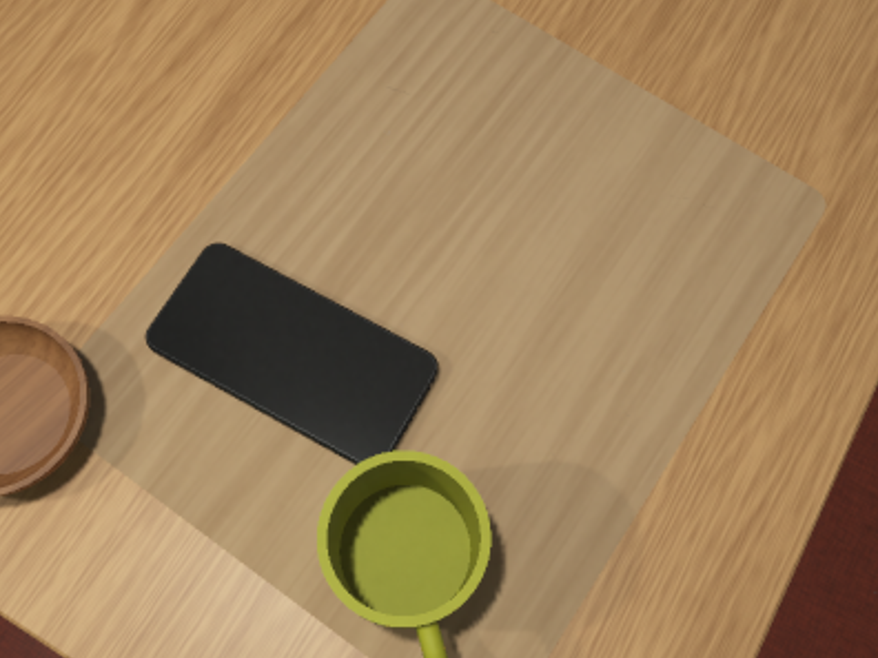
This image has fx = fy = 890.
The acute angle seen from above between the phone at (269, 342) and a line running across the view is 29°.
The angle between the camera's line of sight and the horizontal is 70°.
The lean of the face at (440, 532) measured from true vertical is 90°.
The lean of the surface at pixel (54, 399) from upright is 90°.
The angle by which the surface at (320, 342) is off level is 0°.
